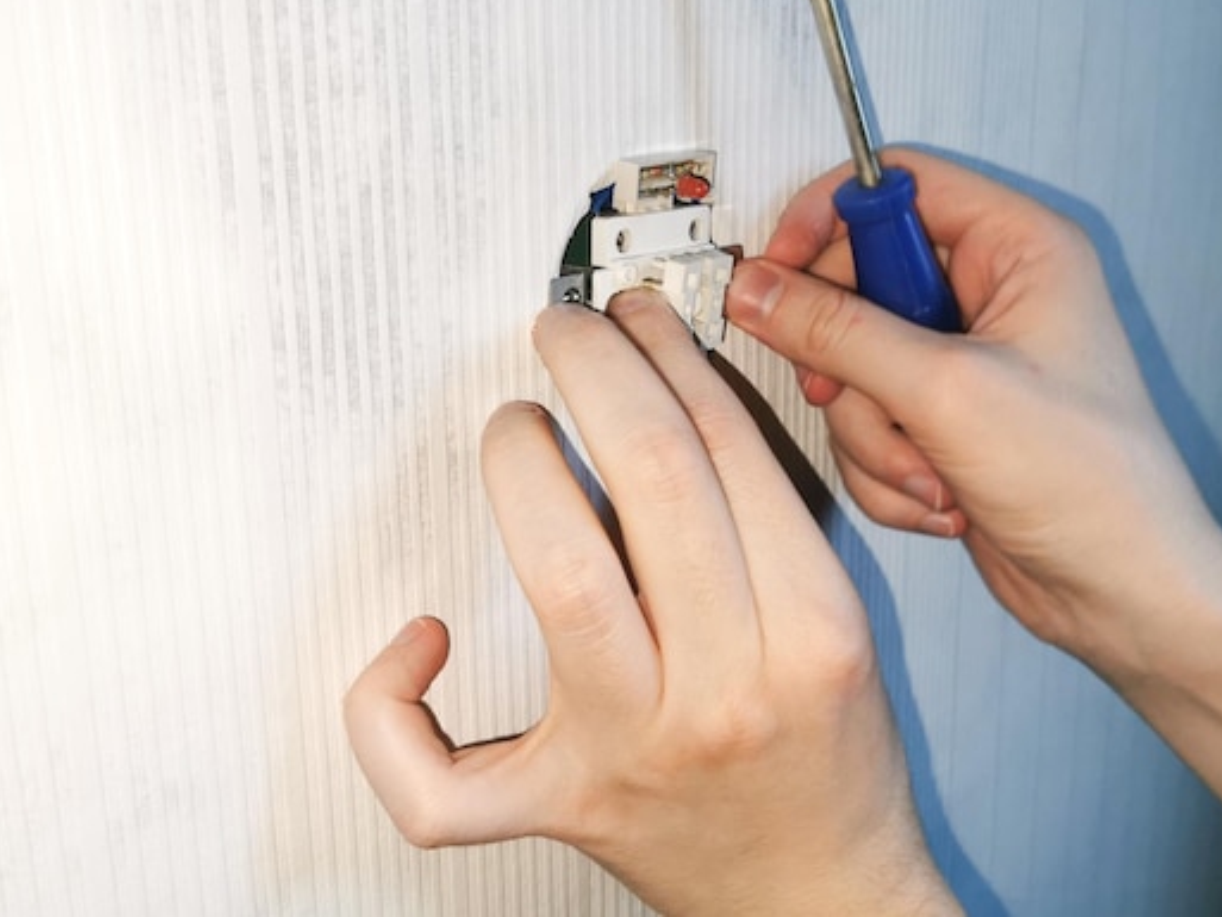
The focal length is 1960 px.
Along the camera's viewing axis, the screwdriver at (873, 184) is 62.6 cm out.
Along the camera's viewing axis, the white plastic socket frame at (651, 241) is 63.3 cm out.
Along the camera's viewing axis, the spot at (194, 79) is 54.3 cm out.
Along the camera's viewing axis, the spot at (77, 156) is 53.2 cm out.
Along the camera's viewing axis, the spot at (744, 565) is 57.5 cm out.
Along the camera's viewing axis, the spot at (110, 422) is 55.0 cm out.
